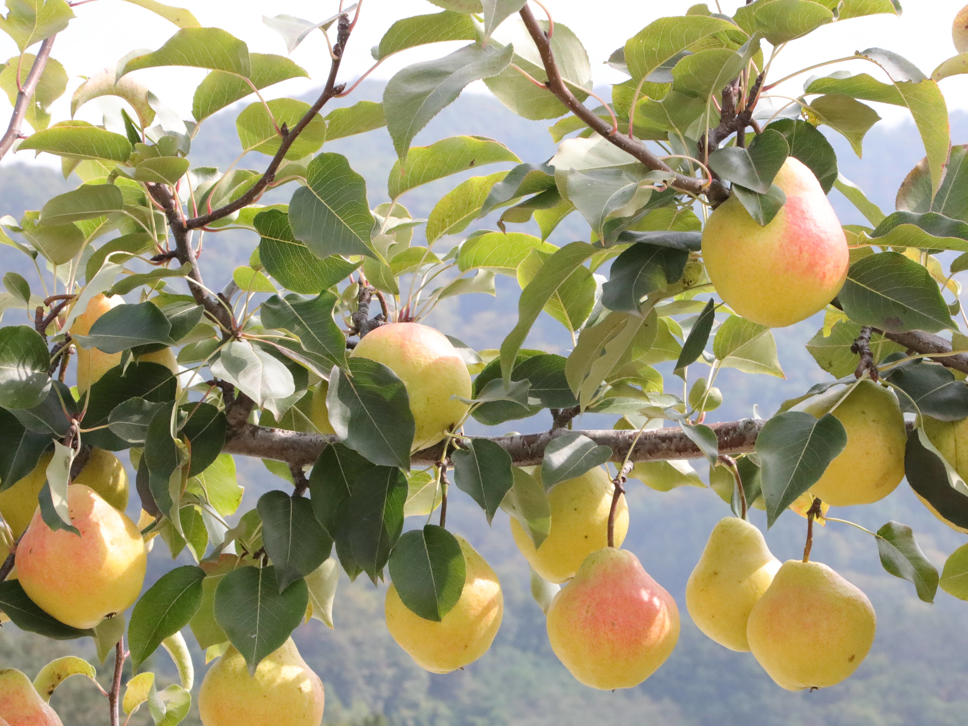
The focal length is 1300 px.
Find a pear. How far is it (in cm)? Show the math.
Pixel: (777, 253)
Edges: (734, 309), (824, 193)
Apparent span = sqrt((824 - 734)^2 + (309 - 193)^2) = 147 px
Physical span: about 8.0 cm
Depth = focal length * physical span / apparent span = 1300 * 8.0 / 147 = 70.7 cm
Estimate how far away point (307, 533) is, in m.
0.858
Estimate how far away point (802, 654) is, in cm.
91.5
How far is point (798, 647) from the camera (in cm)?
91.5
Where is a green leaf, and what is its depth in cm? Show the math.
Pixel: (541, 295)
Edges: (503, 377), (576, 242)
Apparent span = sqrt((576 - 503)^2 + (377 - 242)^2) = 153 px
Physical span: about 8.6 cm
Depth = focal length * physical span / apparent span = 1300 * 8.6 / 153 = 73.1 cm
